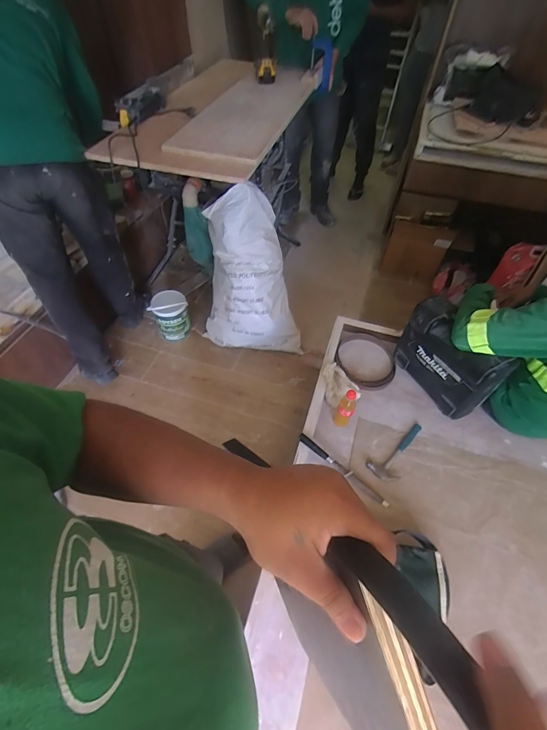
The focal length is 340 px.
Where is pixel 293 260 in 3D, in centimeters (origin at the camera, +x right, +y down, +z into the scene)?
(11.7, -62.7, 205.8)

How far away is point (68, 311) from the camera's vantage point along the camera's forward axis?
140.7cm

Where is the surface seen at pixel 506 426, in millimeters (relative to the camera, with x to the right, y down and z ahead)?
(765, 203, 1126)

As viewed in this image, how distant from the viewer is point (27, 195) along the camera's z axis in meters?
1.124

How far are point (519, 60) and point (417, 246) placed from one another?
0.835 metres

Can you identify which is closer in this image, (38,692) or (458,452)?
(38,692)

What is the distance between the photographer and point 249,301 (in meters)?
1.544

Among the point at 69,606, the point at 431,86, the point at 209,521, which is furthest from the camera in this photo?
the point at 431,86

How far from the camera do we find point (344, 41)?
176.1cm

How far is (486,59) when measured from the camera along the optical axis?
1626 millimetres

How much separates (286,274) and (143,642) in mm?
1943

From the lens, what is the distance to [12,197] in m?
1.117

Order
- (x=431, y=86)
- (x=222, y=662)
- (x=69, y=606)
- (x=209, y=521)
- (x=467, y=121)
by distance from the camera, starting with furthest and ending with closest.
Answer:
1. (x=431, y=86)
2. (x=467, y=121)
3. (x=209, y=521)
4. (x=222, y=662)
5. (x=69, y=606)

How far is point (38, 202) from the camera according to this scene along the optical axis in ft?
3.782

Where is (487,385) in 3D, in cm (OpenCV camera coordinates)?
(62.7, 6.0, 100.3)

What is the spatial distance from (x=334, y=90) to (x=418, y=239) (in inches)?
34.80

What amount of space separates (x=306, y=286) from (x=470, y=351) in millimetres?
1188

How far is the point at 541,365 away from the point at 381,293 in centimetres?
121.9

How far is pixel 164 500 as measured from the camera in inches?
12.23

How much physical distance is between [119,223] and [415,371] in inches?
63.37

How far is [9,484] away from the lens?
0.660ft

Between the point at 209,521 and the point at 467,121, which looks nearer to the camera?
the point at 209,521

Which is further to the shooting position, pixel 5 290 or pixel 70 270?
pixel 70 270
